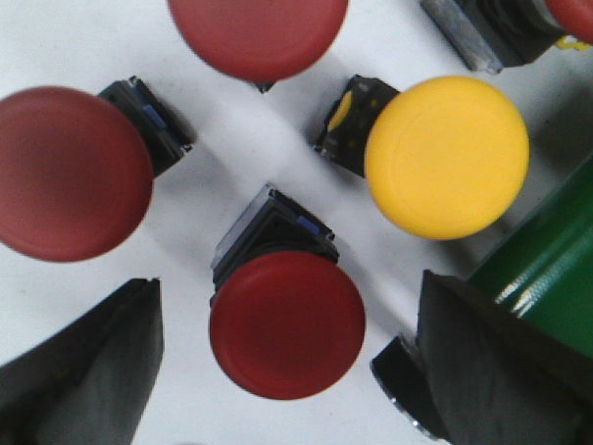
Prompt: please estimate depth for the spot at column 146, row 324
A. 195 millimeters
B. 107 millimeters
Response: B.

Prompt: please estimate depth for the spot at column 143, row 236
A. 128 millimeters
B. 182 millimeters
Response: B.

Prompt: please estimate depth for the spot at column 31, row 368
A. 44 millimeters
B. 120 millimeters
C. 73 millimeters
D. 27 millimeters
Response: C.

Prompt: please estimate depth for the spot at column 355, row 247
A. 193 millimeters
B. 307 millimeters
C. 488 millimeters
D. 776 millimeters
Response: A.

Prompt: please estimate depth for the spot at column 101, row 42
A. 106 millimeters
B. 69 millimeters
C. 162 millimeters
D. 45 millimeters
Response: C.

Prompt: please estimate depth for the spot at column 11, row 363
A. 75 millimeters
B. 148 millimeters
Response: A.

